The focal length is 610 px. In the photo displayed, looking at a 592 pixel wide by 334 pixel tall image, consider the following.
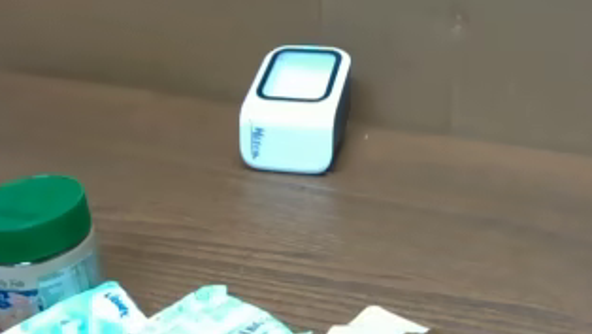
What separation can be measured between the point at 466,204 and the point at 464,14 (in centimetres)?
19.8

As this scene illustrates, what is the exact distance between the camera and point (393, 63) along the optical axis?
643 millimetres

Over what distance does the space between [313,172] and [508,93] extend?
0.21 meters

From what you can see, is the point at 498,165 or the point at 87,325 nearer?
the point at 87,325

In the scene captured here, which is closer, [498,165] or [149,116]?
[498,165]

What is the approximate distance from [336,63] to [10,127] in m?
0.39

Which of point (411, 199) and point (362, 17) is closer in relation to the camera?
point (411, 199)

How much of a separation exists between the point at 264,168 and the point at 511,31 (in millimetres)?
270

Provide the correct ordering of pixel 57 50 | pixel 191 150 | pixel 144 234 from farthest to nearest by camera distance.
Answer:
1. pixel 57 50
2. pixel 191 150
3. pixel 144 234

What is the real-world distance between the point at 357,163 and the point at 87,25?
457 millimetres

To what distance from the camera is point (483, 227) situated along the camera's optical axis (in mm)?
477

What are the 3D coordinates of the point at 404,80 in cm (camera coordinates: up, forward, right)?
(9.3, 64.4, 11.6)

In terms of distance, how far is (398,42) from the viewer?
629 mm

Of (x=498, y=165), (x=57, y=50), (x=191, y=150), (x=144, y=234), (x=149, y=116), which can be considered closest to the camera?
(x=144, y=234)

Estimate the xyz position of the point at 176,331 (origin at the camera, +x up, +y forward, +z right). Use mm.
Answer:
(-92, 352, -67)

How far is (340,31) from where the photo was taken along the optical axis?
656mm

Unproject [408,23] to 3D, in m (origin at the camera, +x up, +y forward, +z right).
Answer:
(0.147, 0.616, 0.116)

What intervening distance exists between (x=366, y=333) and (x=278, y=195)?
0.666ft

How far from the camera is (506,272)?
42.3 cm

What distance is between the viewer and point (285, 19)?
2.241ft

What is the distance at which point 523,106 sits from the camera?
59.5cm

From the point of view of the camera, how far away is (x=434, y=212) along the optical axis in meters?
0.50

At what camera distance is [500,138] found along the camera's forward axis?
24.43 inches
